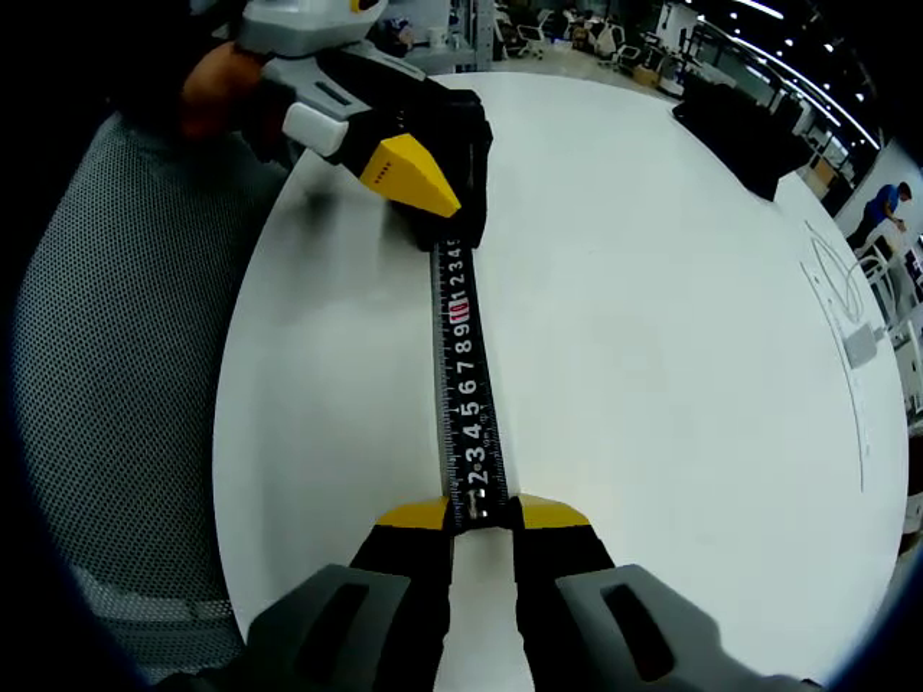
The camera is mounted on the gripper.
The width across the black tape measure works out to 2cm.
